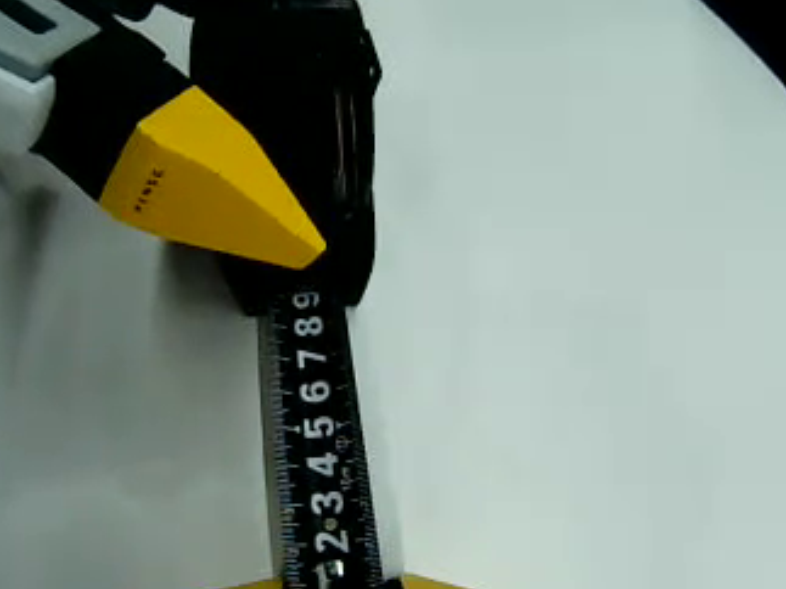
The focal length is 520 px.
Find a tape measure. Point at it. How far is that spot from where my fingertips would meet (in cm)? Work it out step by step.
Where the fingertips would meet: at (357, 558), depth: about 12.5 cm
Tape measure: at (327, 534), depth: about 11.1 cm
Ahead = object depth - fingertip depth = 11.1 - 12.5 = -1.4 cm
Right of the fingertips: about -0.7 cm
Down from the fingertips: about -1.4 cm
Straight-line distance = sqrt(ahead^2 + right^2 + down^2) = sqrt((-1.4)^2 + (-0.7)^2 + (-1.4)^2) = 2.1 cm
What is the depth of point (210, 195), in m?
0.112
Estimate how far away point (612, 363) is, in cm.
15.5
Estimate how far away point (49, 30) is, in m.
0.084
